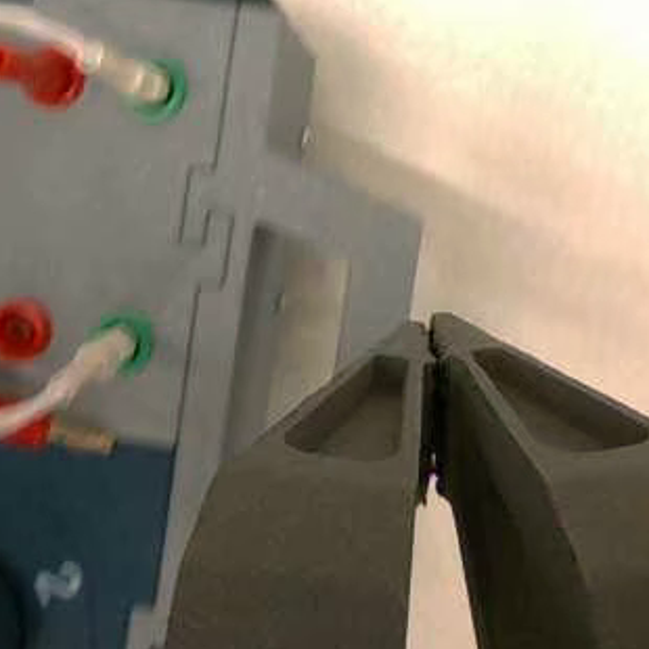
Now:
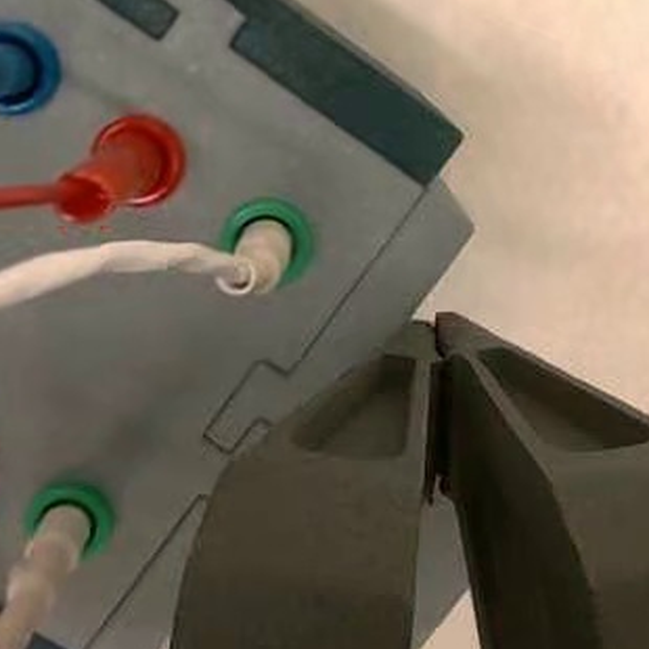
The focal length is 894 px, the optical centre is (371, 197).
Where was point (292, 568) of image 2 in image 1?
on the gripper
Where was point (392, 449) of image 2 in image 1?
on the gripper
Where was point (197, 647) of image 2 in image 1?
on the gripper
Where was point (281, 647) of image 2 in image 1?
on the gripper
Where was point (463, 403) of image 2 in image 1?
on the gripper
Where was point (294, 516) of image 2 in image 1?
on the gripper
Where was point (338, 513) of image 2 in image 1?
on the gripper
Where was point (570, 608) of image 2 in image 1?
on the gripper
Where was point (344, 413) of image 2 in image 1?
on the gripper
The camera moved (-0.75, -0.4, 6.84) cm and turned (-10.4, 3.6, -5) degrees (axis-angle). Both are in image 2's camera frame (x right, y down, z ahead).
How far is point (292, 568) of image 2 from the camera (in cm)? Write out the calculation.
In image 1: it moves with the camera, so can't triangulate
Depth by eye ~ 7.1 cm
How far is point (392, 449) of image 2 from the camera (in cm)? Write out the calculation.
In image 1: it moves with the camera, so can't triangulate
Depth by eye ~ 9.1 cm
